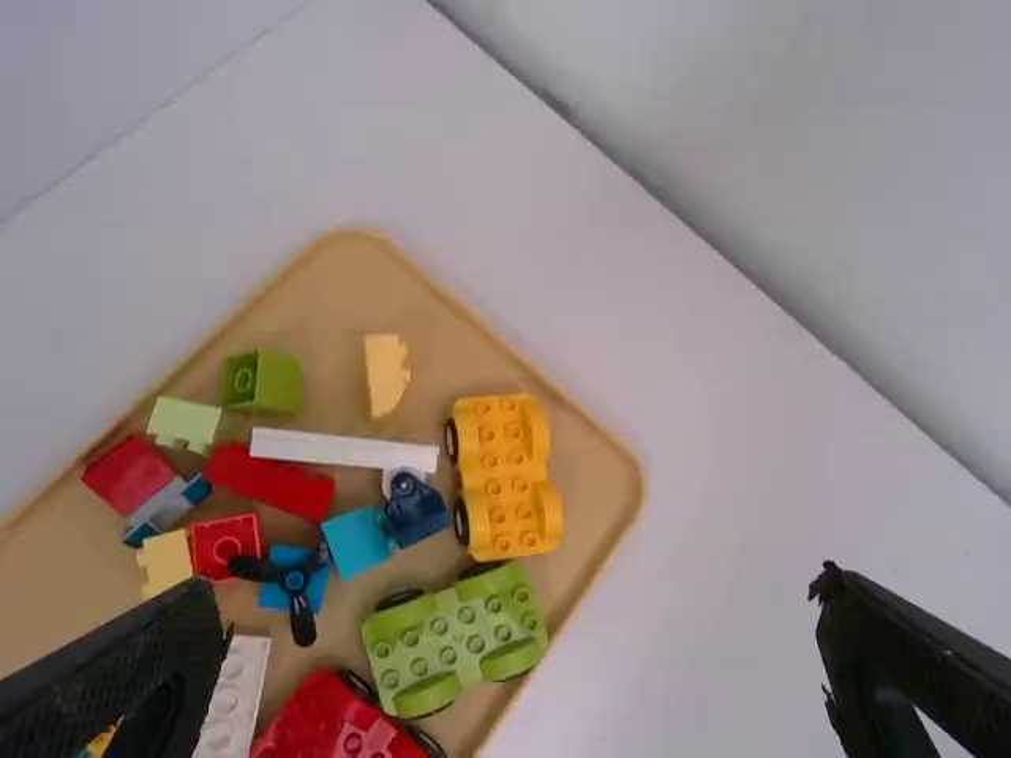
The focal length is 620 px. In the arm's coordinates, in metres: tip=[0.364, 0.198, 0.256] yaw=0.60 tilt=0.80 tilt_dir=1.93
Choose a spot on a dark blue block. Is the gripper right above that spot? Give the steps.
Dark blue block: at (416, 507)
Spot straight below the gripper: (408, 594)
Offset right in the picture ~ 0.001 m
Offset up in the picture ~ 0.045 m
Picture right, in the arm's axes = (cos(yaw), sin(yaw)) = (cos(0.60), sin(0.60)) = (0.825, 0.565)
Picture up, in the arm's axes = (-sin(yaw), cos(yaw)) = (-0.565, 0.825)
Move = offset right * picture right + offset up * picture up = 0.001 * (0.825, 0.565) + 0.045 * (-0.565, 0.825) = (-0.025, 0.038) m
Goal = tip + move = (0.364, 0.198) + (-0.025, 0.038) = (0.339, 0.236) m
Distance to move = sqrt((-0.025)**2 + 0.038**2) = 0.045 m
Lined up (within 0.02 m)? 0.045 >= 0.02, so no
